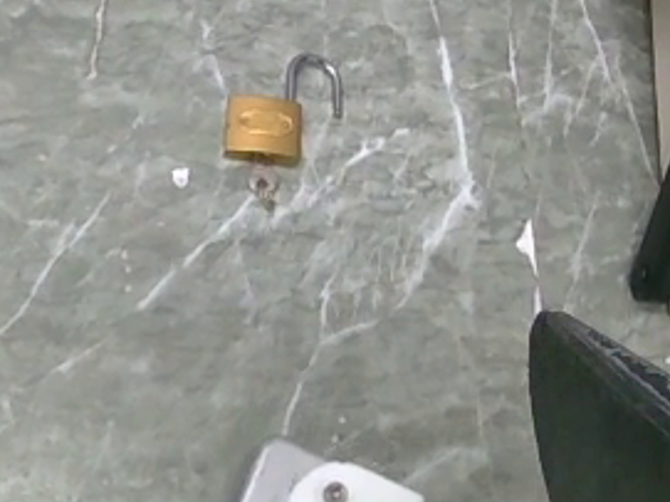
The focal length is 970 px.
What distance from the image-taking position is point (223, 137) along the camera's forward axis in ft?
1.542

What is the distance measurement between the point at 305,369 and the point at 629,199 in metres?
0.208

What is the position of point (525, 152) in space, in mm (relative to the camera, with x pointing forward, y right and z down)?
(517, 100, -53)

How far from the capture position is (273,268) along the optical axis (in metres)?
0.451

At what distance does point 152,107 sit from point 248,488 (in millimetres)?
273

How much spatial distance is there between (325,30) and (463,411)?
0.689 feet

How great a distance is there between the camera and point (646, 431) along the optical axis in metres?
0.101

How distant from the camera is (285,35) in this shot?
50.4 centimetres

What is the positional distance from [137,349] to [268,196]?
0.099 metres

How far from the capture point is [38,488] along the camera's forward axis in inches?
15.21

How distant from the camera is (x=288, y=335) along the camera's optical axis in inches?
17.33

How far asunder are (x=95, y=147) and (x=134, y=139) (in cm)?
1.9

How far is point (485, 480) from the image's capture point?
44.0cm

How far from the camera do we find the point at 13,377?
1.313 ft

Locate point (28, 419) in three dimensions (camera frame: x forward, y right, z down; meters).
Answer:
(0.395, -0.126, 0.069)

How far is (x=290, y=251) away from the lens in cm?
45.7

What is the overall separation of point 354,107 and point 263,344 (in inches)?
5.44

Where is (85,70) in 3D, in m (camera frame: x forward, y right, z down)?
(0.464, -0.122, -0.088)
